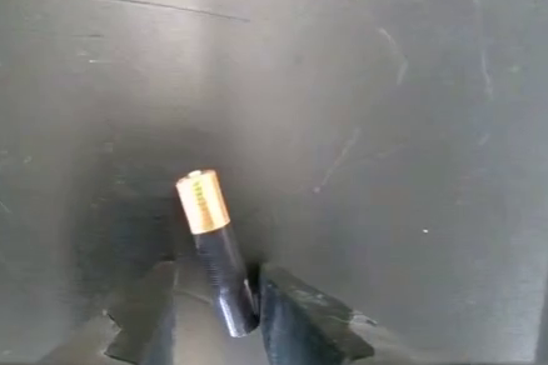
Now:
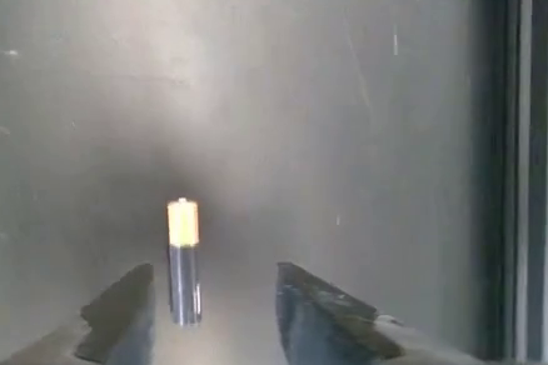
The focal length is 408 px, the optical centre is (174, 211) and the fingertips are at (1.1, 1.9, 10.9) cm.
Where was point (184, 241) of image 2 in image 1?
[210, 225]
